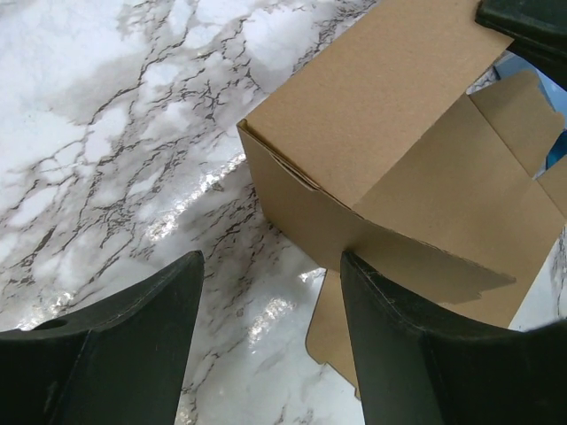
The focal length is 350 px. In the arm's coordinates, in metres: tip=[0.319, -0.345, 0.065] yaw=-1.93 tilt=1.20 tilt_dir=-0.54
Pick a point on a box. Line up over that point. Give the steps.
Box: pixel (378, 163)
Going straight down, the gripper lands at: (238, 273)
Error right in the picture ≈ 0.016 m
Error up in the picture ≈ 0.024 m
Picture right, in the arm's axes = (cos(yaw), sin(yaw)) = (cos(-1.93), sin(-1.93)) = (-0.352, -0.936)
Picture up, in the arm's axes = (-sin(yaw), cos(yaw)) = (0.936, -0.352)
Move = error right · picture right + error up · picture up = 0.016 · (-0.352, -0.936) + 0.024 · (0.936, -0.352) = (0.017, -0.023) m
Target = tip + move = (0.319, -0.345) + (0.017, -0.023) = (0.336, -0.368) m
Distance to move = √(0.017² + (-0.023)²) = 0.029 m
Already lined up (within 0.02 m)? 0.029 ≥ 0.02, so no
